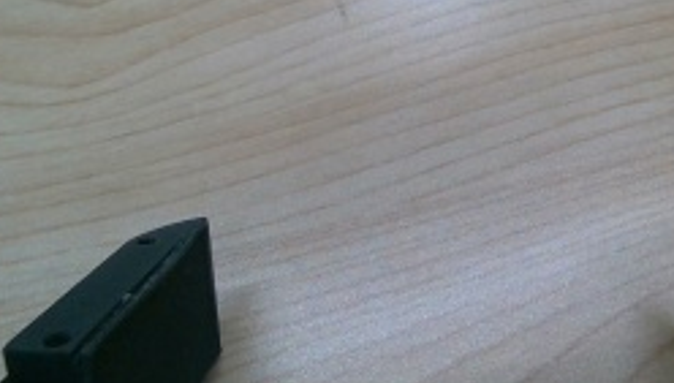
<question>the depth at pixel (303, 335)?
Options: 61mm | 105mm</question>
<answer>105mm</answer>
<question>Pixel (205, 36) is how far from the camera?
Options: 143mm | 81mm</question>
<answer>143mm</answer>
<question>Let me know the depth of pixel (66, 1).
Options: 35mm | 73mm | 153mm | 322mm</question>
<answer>153mm</answer>
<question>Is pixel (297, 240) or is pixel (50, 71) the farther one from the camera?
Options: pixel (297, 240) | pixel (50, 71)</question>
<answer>pixel (50, 71)</answer>
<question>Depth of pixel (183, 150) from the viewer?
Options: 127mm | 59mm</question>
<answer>127mm</answer>
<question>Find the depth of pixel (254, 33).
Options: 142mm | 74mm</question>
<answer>142mm</answer>
